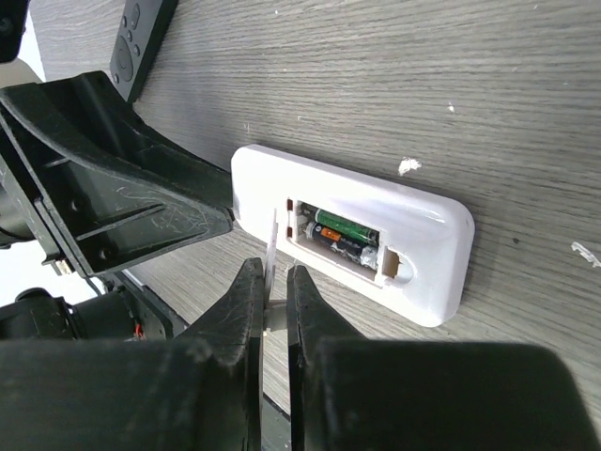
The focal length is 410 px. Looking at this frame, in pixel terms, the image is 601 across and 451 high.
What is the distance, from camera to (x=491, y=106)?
13.0cm

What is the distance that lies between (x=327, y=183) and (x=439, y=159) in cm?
4.6

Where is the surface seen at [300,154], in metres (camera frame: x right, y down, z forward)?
(-0.001, -0.035, 0.202)

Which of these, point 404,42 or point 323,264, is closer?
point 404,42

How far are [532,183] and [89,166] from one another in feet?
0.600

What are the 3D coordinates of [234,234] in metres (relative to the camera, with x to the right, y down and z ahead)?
(-0.045, 0.006, 0.273)

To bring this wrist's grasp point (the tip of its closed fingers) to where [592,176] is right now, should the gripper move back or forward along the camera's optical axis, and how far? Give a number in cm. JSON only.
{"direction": "back", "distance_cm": 3.4}

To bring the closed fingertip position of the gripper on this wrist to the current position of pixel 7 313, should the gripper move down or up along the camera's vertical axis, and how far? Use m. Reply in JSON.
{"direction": "down", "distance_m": 0.071}

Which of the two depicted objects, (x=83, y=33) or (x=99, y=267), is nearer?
(x=99, y=267)

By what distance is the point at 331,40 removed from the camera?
0.557 ft

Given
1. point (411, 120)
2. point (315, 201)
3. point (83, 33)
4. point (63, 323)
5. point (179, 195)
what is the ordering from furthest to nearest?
1. point (63, 323)
2. point (83, 33)
3. point (179, 195)
4. point (315, 201)
5. point (411, 120)

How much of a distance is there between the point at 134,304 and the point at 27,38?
1.364 feet

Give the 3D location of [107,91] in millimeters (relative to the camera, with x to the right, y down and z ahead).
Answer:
(-114, -79, 233)

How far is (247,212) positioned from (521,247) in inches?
5.20

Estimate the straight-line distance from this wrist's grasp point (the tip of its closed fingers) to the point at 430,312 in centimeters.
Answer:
5.7

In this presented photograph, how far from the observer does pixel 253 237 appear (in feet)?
0.841

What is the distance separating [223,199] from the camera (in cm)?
23.3

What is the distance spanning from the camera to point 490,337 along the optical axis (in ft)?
0.498

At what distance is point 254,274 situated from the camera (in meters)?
0.128

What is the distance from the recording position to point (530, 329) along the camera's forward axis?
0.140 metres

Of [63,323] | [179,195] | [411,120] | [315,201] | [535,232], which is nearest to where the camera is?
[535,232]

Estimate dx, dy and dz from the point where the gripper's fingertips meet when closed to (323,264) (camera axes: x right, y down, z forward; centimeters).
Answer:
(1.8, 0.0, 3.3)

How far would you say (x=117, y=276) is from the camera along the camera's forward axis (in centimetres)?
49.7

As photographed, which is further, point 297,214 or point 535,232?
point 297,214

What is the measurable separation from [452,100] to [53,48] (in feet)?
1.704

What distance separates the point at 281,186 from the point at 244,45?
8.3cm

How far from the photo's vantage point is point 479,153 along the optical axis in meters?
0.137
